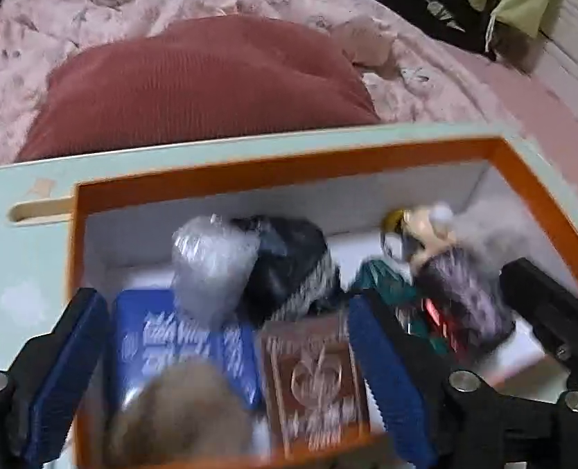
> Depth check: is pixel column 569, row 18 in front of pixel column 25, row 113 from the camera's point of view?
no
> Depth check: is pixel column 175, row 323 in front of pixel column 504, row 364 from the camera's point of view?
yes
> Depth check: is pixel column 398, row 229 in front of pixel column 223, row 138 from the camera's point of view?
yes
> What's the length of the vector from pixel column 504, row 364 to pixel column 223, row 138 in centimetres? Tell me briefly.
About 24.2 centimeters.
> How far is it from pixel column 398, row 229 over to pixel column 569, row 18 in centimetres? Tell me briefly.
roughly 100.8 centimeters
> Measure pixel column 25, row 113 to pixel column 175, row 323, straight line. I need it in centimetres. Tell me briefly.
Around 48.7 centimeters, point to point.
> What's the distance from my viewpoint to pixel column 426, row 226 in centimetres? Tell me briefly.
23.1 centimeters, roughly.
